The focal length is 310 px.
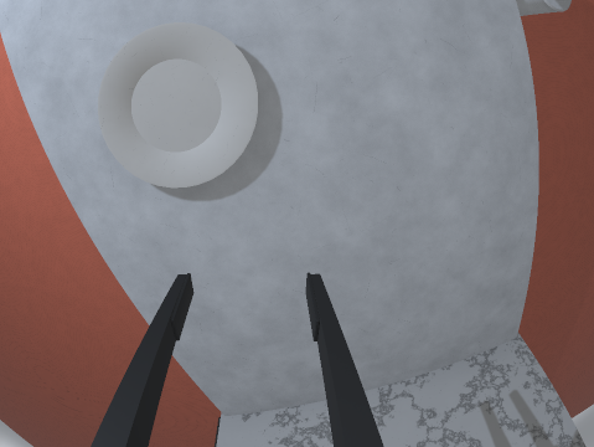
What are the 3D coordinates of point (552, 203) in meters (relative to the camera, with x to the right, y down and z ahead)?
(1.224, -0.125, 1.152)

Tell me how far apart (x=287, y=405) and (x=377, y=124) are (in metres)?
0.570

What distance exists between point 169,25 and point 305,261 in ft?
1.145

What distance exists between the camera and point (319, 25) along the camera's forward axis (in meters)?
0.304

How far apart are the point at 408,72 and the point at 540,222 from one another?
4.462ft

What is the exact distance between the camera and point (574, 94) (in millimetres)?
930

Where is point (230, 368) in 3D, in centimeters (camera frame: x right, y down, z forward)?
(-12.3, 26.8, 52.9)

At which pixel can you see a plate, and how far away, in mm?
(177, 104), 331 mm

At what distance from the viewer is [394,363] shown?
0.543m

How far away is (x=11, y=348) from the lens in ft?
4.791

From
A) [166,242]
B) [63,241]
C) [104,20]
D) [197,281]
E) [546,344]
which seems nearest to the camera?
[104,20]

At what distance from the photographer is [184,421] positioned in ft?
5.771

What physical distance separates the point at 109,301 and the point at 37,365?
1184mm

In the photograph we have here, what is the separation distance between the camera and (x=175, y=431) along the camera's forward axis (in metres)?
1.835

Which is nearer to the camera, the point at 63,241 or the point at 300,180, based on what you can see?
the point at 300,180

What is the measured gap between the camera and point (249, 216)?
1.316 ft

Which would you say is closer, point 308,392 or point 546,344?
point 308,392

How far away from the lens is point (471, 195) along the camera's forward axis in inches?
15.75
